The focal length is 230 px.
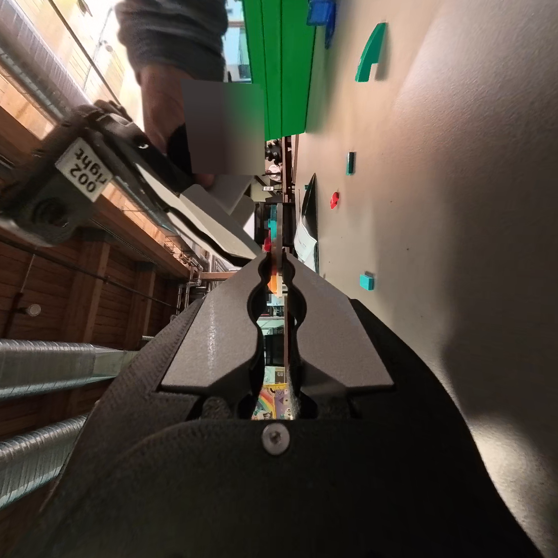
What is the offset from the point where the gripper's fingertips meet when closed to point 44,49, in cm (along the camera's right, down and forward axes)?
(-184.7, -179.1, 169.3)

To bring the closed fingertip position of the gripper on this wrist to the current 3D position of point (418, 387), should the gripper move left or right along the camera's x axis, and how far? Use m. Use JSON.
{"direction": "right", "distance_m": 0.038}

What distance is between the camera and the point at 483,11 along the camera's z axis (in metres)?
0.066

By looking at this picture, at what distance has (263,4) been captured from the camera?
307 mm

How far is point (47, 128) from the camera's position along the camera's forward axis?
239.3cm

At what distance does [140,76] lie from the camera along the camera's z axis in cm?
17.4

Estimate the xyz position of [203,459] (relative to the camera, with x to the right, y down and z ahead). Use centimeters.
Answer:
(-1.5, 3.6, 4.7)

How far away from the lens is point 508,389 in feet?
0.198

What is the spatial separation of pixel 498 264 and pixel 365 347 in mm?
42

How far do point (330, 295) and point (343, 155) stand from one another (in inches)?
6.53

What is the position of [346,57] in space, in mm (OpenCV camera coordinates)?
(57, -188, 198)

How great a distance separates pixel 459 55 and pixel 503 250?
2.60 inches

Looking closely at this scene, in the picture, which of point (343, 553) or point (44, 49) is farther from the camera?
point (44, 49)

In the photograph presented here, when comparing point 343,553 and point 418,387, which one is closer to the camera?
point 343,553

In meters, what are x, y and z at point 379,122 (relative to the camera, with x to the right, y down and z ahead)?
(0.058, -0.089, 0.134)

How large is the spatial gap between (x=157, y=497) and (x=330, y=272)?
24.8 centimetres

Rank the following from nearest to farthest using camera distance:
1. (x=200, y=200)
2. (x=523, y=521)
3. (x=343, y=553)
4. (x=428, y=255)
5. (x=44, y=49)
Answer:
(x=343, y=553)
(x=523, y=521)
(x=428, y=255)
(x=200, y=200)
(x=44, y=49)

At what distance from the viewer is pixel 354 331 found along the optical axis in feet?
0.266

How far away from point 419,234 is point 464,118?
0.040 meters

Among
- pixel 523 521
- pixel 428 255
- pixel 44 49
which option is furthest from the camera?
pixel 44 49

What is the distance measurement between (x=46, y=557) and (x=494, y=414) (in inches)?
3.96

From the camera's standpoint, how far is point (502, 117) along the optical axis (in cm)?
6.1

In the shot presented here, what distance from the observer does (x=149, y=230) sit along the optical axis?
14.536 feet

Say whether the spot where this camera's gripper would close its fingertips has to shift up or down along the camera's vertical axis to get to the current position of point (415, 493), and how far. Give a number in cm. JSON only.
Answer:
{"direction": "down", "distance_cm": 5.4}

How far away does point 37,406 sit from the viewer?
2.591 m

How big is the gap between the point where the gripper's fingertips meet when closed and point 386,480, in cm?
12.2

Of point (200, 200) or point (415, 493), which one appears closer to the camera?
point (415, 493)
